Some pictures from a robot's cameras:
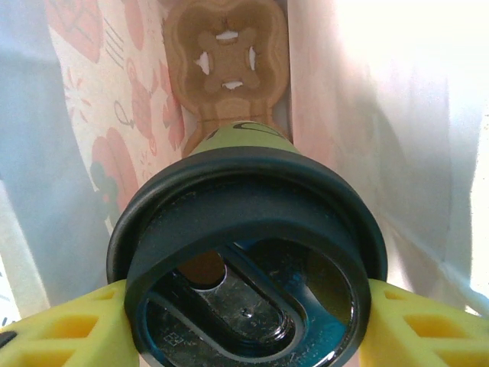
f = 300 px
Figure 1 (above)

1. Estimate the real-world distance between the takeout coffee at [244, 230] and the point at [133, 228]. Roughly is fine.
36 millimetres
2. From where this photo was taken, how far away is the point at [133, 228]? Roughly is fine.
84 millimetres
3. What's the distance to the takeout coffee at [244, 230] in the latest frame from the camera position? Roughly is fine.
66 millimetres
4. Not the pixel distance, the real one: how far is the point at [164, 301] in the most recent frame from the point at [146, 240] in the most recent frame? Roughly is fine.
16 millimetres
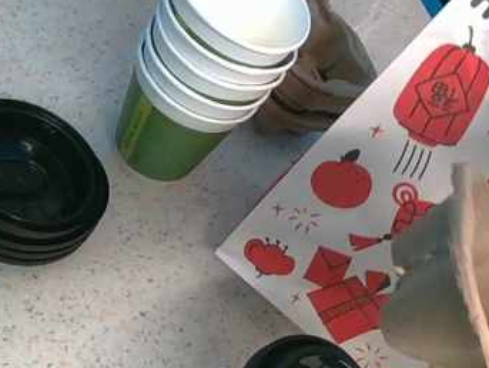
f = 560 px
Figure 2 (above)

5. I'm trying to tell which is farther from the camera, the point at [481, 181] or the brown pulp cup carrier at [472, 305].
The point at [481, 181]
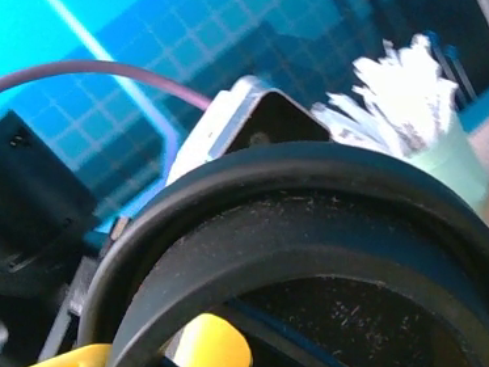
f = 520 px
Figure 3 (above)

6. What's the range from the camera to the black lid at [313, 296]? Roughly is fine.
82 millimetres
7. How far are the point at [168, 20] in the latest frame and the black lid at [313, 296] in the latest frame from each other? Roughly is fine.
618 millimetres
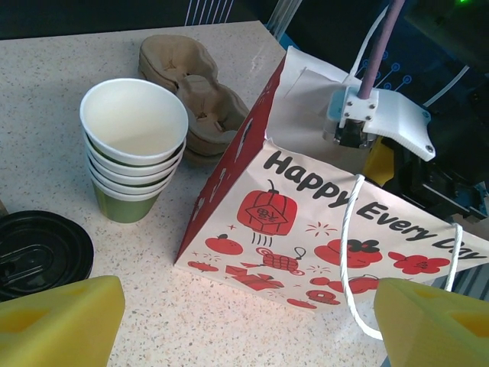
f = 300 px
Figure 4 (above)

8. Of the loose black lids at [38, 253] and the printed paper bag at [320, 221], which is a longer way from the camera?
The loose black lids
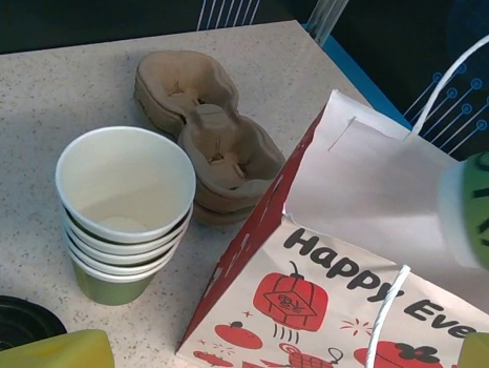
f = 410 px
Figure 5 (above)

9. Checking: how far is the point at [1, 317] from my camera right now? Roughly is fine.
316 millimetres
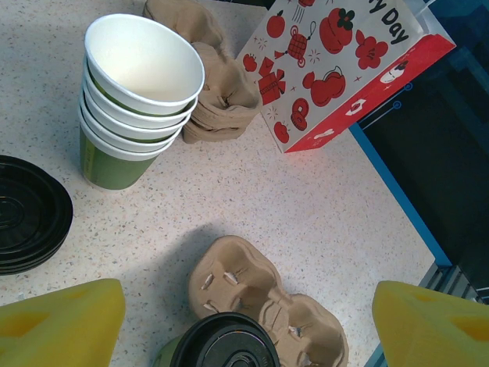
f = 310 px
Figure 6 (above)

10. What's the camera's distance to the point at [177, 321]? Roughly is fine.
319 millimetres
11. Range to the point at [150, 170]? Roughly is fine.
384 millimetres
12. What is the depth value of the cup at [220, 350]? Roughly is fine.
213 millimetres
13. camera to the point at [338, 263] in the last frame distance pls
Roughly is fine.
479 millimetres
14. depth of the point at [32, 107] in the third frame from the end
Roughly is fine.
407 millimetres
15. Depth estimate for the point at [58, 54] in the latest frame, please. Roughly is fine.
391 millimetres
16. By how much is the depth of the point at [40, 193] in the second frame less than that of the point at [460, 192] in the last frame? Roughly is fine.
258 millimetres
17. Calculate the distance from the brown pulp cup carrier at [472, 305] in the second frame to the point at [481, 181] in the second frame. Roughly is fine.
61 millimetres
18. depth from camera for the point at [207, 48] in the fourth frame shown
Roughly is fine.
624 millimetres
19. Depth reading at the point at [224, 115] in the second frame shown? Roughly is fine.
361 millimetres
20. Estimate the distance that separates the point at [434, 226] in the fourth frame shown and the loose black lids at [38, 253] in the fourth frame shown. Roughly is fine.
343 millimetres
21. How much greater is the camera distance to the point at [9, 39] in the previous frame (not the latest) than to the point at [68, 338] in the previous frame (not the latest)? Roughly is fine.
434 millimetres
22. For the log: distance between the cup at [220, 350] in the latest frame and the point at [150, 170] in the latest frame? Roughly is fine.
240 millimetres
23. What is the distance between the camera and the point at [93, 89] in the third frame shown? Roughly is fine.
654 millimetres
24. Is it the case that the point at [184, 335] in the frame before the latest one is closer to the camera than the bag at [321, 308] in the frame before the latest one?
No
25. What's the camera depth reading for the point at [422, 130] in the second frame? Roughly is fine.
282 millimetres
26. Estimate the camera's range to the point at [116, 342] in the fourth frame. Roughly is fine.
315 millimetres
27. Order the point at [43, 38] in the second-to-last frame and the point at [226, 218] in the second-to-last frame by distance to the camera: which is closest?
The point at [226, 218] in the second-to-last frame
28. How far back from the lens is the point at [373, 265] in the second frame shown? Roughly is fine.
332 millimetres
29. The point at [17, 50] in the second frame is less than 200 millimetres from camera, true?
No
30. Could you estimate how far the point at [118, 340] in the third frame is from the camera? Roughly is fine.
82 millimetres
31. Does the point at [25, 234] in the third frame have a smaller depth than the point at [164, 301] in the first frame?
No
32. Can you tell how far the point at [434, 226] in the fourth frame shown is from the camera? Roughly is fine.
200 millimetres
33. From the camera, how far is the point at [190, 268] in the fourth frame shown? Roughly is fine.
371 millimetres
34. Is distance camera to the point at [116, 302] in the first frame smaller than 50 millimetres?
No
